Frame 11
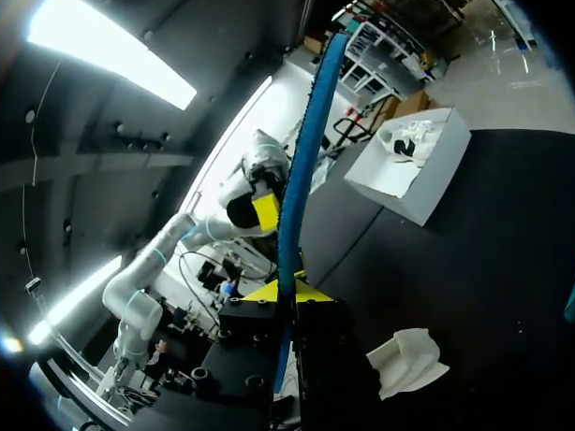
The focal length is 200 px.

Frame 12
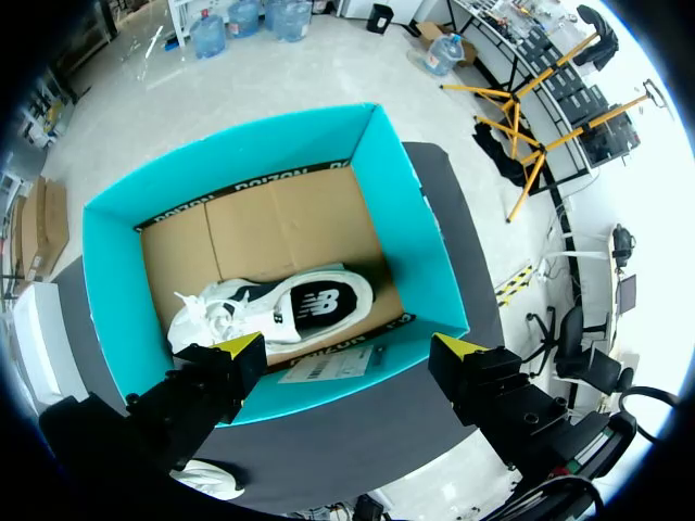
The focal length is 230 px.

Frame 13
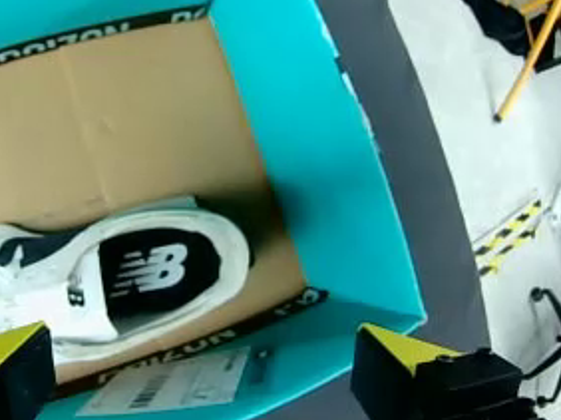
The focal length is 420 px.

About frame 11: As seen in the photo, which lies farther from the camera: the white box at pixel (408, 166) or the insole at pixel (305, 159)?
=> The white box
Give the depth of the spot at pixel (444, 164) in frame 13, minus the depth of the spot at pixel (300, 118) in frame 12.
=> 25.4 cm
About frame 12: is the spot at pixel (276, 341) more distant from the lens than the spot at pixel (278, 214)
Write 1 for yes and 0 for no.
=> 0
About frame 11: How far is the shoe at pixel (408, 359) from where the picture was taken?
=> Approximately 14.4 cm
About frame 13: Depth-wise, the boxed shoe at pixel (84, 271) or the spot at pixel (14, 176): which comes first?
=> The boxed shoe at pixel (84, 271)
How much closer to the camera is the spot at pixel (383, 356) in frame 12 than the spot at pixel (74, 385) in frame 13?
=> 4.3 cm
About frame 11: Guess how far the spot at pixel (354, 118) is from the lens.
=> Approximately 447.7 cm
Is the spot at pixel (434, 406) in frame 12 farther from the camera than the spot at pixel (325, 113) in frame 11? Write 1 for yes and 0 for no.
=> 1
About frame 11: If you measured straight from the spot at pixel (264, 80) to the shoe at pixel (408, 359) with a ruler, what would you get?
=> Approximately 526.7 cm
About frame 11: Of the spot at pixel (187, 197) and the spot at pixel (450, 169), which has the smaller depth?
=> The spot at pixel (450, 169)
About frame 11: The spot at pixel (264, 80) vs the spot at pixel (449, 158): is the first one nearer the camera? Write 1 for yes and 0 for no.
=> 0
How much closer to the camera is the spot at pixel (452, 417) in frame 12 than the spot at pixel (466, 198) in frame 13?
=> 117.9 cm
